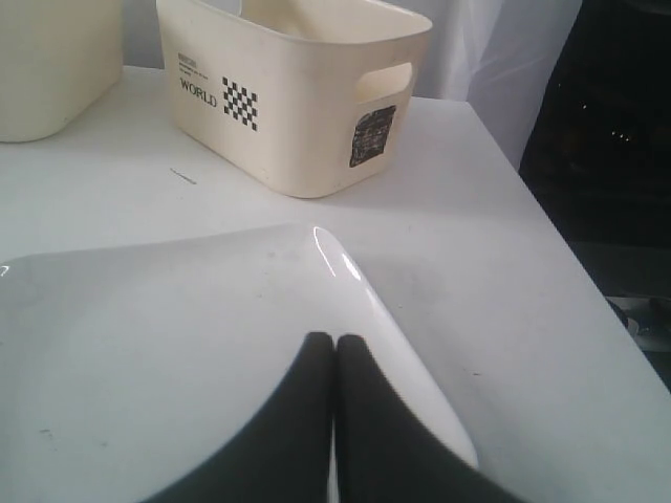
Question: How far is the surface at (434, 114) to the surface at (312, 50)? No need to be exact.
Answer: roughly 363 mm

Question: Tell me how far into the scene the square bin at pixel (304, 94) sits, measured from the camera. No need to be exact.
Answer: roughly 394 mm

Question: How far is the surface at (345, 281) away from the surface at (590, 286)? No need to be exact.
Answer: roughly 203 mm

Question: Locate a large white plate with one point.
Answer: (157, 346)

